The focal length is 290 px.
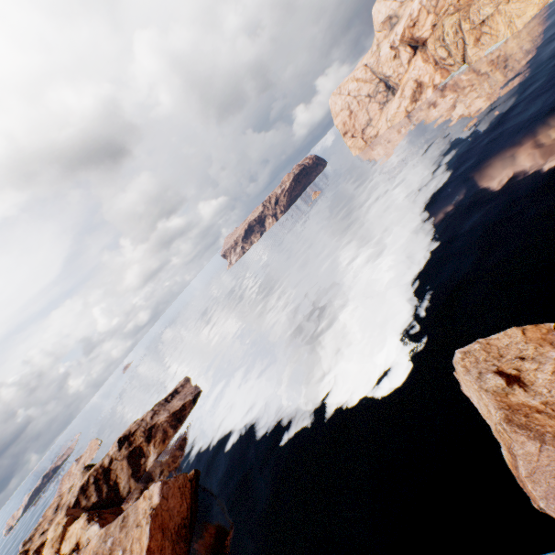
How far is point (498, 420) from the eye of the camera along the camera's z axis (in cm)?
2139

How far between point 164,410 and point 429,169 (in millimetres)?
88095

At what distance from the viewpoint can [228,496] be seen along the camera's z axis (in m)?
41.4

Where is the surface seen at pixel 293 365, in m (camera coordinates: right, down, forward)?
(2.90, 15.88, 52.51)

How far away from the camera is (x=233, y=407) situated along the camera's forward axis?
194ft

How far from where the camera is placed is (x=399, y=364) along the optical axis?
3457 centimetres

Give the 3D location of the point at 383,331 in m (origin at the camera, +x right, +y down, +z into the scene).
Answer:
(14.61, 7.55, 40.55)

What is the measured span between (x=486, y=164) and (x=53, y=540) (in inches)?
4219

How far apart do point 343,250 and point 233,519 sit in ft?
181

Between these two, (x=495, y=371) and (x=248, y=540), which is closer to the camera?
(x=495, y=371)

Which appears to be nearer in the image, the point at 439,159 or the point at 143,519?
the point at 143,519

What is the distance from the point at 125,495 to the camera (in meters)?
68.8

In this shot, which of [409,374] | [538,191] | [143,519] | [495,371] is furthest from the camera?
[143,519]

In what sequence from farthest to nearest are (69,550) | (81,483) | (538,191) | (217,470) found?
(81,483)
(69,550)
(217,470)
(538,191)

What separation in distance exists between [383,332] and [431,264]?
41.1ft

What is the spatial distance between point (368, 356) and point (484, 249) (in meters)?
19.8

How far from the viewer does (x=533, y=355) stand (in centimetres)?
2385

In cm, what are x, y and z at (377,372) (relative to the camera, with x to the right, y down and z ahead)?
(1239, 1172, 3626)

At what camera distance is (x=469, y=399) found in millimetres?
26005

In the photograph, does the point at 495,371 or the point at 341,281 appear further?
the point at 341,281

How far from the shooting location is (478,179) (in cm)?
4865

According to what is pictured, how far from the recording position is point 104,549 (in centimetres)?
4122

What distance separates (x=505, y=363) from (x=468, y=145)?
172 ft
